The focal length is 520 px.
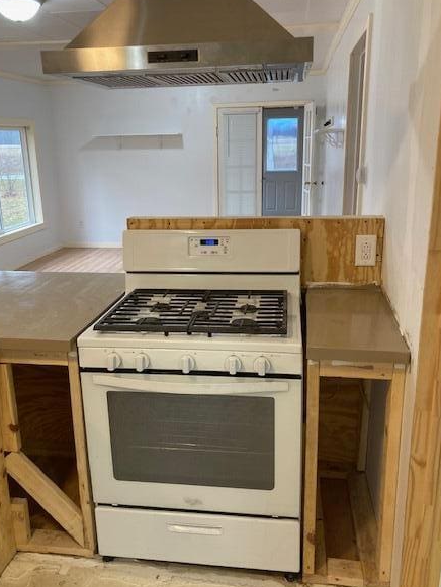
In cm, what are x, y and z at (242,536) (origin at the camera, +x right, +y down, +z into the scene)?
(7, 83, 176)

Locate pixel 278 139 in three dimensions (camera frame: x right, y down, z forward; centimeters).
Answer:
(83, -220, 744)

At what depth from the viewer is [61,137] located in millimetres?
7759

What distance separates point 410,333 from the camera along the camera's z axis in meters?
1.52

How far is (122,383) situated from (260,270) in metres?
0.73

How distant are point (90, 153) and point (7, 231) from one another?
1.77 m

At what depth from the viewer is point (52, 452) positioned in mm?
2481

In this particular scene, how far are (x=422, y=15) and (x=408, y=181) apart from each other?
453 mm

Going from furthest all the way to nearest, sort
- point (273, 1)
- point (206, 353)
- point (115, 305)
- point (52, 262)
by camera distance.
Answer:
point (52, 262) → point (273, 1) → point (115, 305) → point (206, 353)

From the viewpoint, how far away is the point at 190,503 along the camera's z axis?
177 centimetres

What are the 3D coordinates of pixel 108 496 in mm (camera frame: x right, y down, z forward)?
(-392, 714, 1816)

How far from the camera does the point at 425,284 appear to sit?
1331 millimetres

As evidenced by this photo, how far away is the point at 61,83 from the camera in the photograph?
749cm

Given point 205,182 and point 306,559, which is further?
point 205,182

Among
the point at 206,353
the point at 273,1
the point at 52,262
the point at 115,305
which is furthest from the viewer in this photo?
the point at 52,262

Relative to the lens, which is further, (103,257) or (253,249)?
(103,257)

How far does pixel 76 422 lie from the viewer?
1780 mm

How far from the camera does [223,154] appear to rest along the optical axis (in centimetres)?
742

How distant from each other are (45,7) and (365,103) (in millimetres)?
2338

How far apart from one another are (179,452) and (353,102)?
10.0ft

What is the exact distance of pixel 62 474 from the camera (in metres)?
2.35

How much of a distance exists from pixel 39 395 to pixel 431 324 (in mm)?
1791

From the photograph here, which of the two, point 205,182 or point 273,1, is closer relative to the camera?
point 273,1
